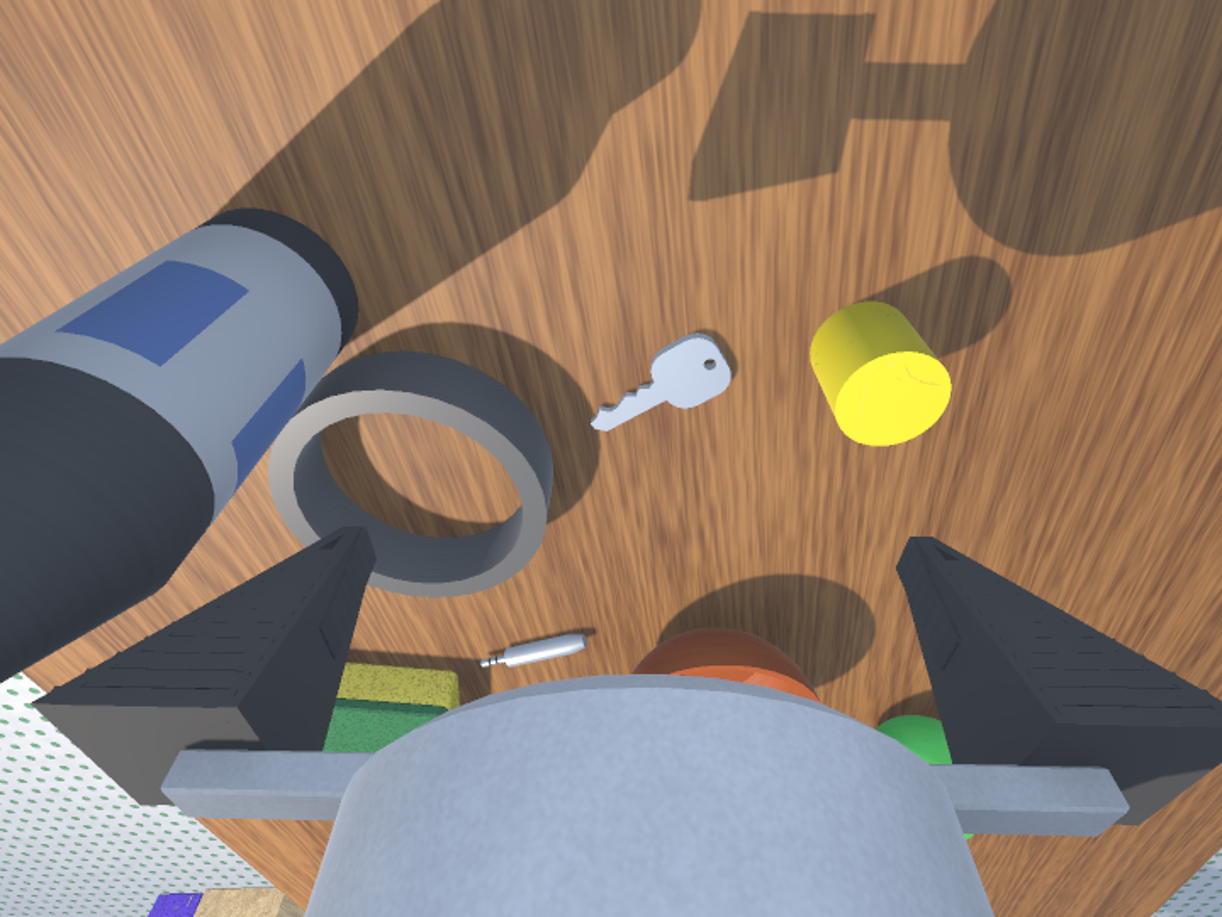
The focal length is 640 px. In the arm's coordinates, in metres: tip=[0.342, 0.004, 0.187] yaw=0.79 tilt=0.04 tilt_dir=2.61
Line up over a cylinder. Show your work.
Cylinder: at (878, 374)
Spot straight below the gripper: (634, 330)
Error right in the image ≈ 0.065 m
Error up in the image ≈ 0.004 m
Image right, in the arm's axes = (cos(yaw), sin(yaw)) = (cos(0.79), sin(0.79)) = (0.704, 0.710)
Image up, in the arm's axes = (-sin(yaw), cos(yaw)) = (-0.710, 0.704)
Move = error right * image right + error up * image up = 0.065 * (0.704, 0.710) + 0.004 * (-0.710, 0.704) = (0.043, 0.049) m
Goal = tip + move = (0.342, 0.004) + (0.043, 0.049) = (0.385, 0.053) m
Length of the move = sqrt(0.043^2 + 0.049^2) = 0.065 m
Lined up to begin with (within 0.02 m)? 0.065 >= 0.02, so no
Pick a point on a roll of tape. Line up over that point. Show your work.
Roll of tape: at (442, 401)
Spot straight below the gripper: (634, 330)
Error right in the image ≈ -0.057 m
Error up in the image ≈ -0.012 m
Image right, in the arm's axes = (cos(yaw), sin(yaw)) = (cos(0.79), sin(0.79)) = (0.704, 0.710)
Image up, in the arm's axes = (-sin(yaw), cos(yaw)) = (-0.710, 0.704)
Move = error right * image right + error up * image up = -0.057 * (0.704, 0.710) + (-0.012) * (-0.710, 0.704) = (-0.032, -0.049) m
Goal = tip + move = (0.342, 0.004) + (-0.032, -0.049) = (0.310, -0.045) m
Length of the move = sqrt((-0.032)^2 + (-0.049)^2) = 0.059 m
Lined up to begin with (within 0.02 m)? 0.059 >= 0.02, so no
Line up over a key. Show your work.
Key: at (672, 381)
Spot straight below the gripper: (634, 330)
Error right in the image ≈ 0.013 m
Error up in the image ≈ -0.016 m
Image right, in the arm's axes = (cos(yaw), sin(yaw)) = (cos(0.79), sin(0.79)) = (0.704, 0.710)
Image up, in the arm's axes = (-sin(yaw), cos(yaw)) = (-0.710, 0.704)
Move = error right * image right + error up * image up = 0.013 * (0.704, 0.710) + (-0.016) * (-0.710, 0.704) = (0.021, -0.002) m
Goal = tip + move = (0.342, 0.004) + (0.021, -0.002) = (0.363, 0.002) m
Length of the move = sqrt(0.021^2 + (-0.002)^2) = 0.021 m
Lined up to begin with (within 0.02 m)? 0.021 >= 0.02, so no
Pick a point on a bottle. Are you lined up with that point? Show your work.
Bottle: at (151, 416)
Spot straight below the gripper: (634, 330)
Error right in the image ≈ -0.088 m
Error up in the image ≈ 0.024 m (as if seen from straight overhead; perspective puts the point's pixel below the landing spot)
Image right, in the arm's axes = (cos(yaw), sin(yaw)) = (cos(0.79), sin(0.79)) = (0.704, 0.710)
Image up, in the arm's axes = (-sin(yaw), cos(yaw)) = (-0.710, 0.704)
Move = error right * image right + error up * image up = -0.088 * (0.704, 0.710) + 0.024 * (-0.710, 0.704) = (-0.079, -0.046) m
Goal = tip + move = (0.342, 0.004) + (-0.079, -0.046) = (0.263, -0.042) m
Length of the move = sqrt((-0.079)^2 + (-0.046)^2) = 0.091 m
Lined up (within 0.02 m)? 0.091 >= 0.02, so no
